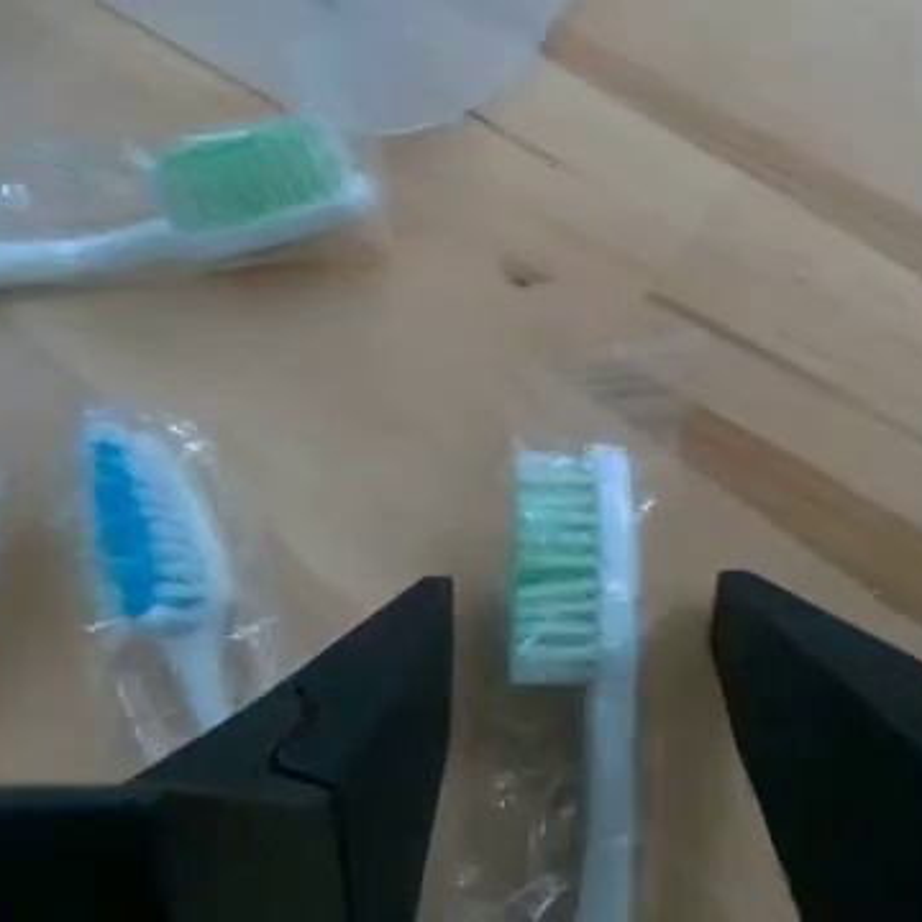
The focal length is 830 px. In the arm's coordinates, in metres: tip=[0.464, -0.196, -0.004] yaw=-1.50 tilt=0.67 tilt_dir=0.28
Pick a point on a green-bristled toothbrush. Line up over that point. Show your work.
Green-bristled toothbrush: at (572, 569)
Spot straight below the gripper: (600, 601)
Offset right in the image ~ -0.003 m
Offset up in the image ~ 0.002 m
Image right, in the arm's axes = (cos(yaw), sin(yaw)) = (cos(-1.50), sin(-1.50)) = (0.071, -0.997)
Image up, in the arm's axes = (-sin(yaw), cos(yaw)) = (0.997, 0.071)
Move = offset right * image right + offset up * image up = -0.003 * (0.071, -0.997) + 0.002 * (0.997, 0.071) = (0.002, 0.003) m
New position = tip + move = (0.464, -0.196) + (0.002, 0.003) = (0.466, -0.193) m
Length of the move = sqrt(0.002**2 + 0.003**2) = 0.004 m
Already lined up (within 0.02 m)? 0.004 < 0.02, so yes
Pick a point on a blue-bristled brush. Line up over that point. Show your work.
Blue-bristled brush: at (152, 544)
Spot straight below the gripper: (600, 601)
Offset right in the image ~ -0.056 m
Offset up in the image ~ 0.006 m
Image right, in the arm's axes = (cos(yaw), sin(yaw)) = (cos(-1.50), sin(-1.50)) = (0.071, -0.997)
Image up, in the arm's axes = (-sin(yaw), cos(yaw)) = (0.997, 0.071)
Move = offset right * image right + offset up * image up = -0.056 * (0.071, -0.997) + 0.006 * (0.997, 0.071) = (0.002, 0.056) m
New position = tip + move = (0.464, -0.196) + (0.002, 0.056) = (0.466, -0.140) m
Length of the move = sqrt(0.002**2 + 0.056**2) = 0.056 m
Already lined up (within 0.02 m)? 0.056 >= 0.02, so no
